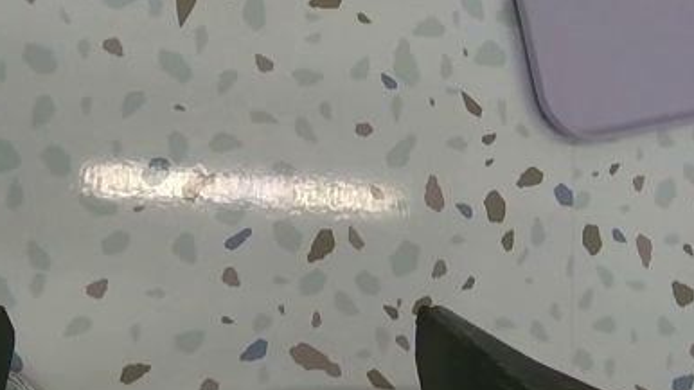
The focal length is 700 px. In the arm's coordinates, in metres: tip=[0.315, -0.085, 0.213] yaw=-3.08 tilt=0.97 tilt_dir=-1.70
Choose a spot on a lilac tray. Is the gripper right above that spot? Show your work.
Lilac tray: at (635, 49)
Spot straight below the gripper: (116, 294)
Gap right in the picture ≈ 0.320 m
Gap up in the picture ≈ 0.154 m
Picture right, in the arm's axes = (cos(yaw), sin(yaw)) = (cos(-3.08), sin(-3.08)) = (-0.998, -0.062)
Picture up, in the arm's axes = (-sin(yaw), cos(yaw)) = (0.062, -0.998)
Move = gap right × picture right + gap up × picture up = 0.320 × (-0.998, -0.062) + 0.154 × (0.062, -0.998) = (-0.310, -0.174) m
New position = tip + move = (0.315, -0.085) + (-0.310, -0.174) = (0.005, -0.259) m
Length of the move = √((-0.310)² + (-0.174)²) = 0.355 m
Lined up (within 0.02 m)? 0.355 ≥ 0.02, so no
